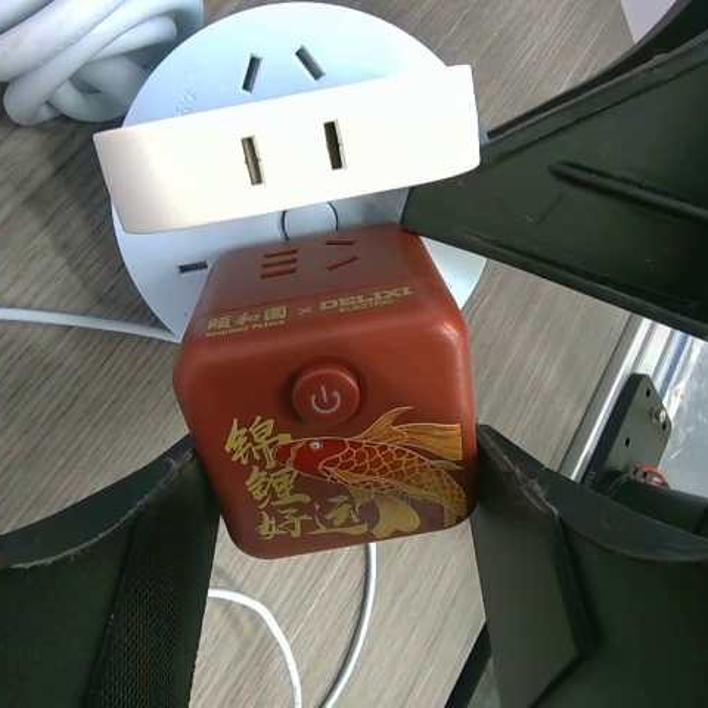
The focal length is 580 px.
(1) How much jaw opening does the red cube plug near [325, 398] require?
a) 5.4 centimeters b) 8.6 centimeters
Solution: a)
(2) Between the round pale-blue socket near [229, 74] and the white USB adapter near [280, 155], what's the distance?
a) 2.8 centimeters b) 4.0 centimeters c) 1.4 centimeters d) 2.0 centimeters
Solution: b)
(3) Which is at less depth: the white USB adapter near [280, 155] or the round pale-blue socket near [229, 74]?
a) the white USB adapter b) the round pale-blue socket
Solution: a)
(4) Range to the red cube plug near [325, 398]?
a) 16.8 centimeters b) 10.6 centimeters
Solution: b)
